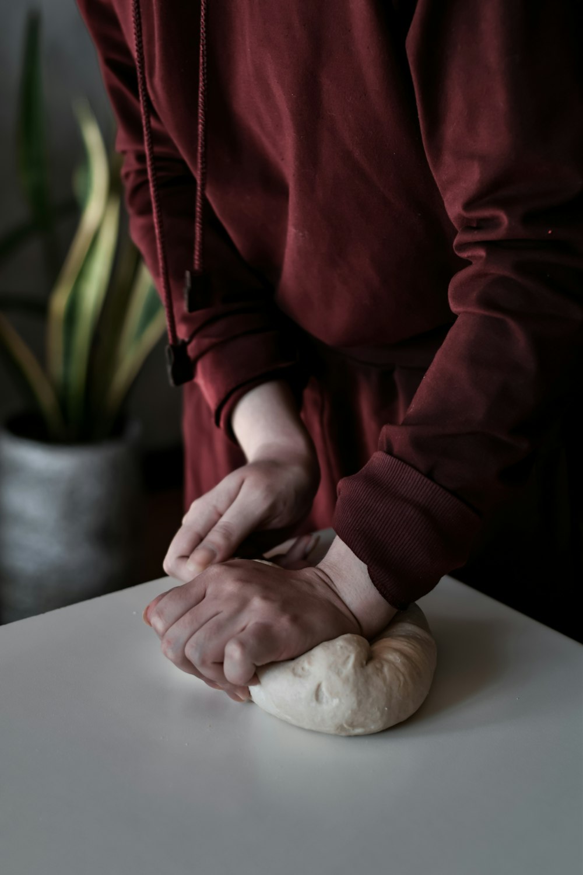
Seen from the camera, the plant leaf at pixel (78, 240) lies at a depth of 172.5 cm.
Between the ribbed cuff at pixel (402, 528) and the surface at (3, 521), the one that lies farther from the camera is the surface at (3, 521).
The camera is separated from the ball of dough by 79.9 cm.
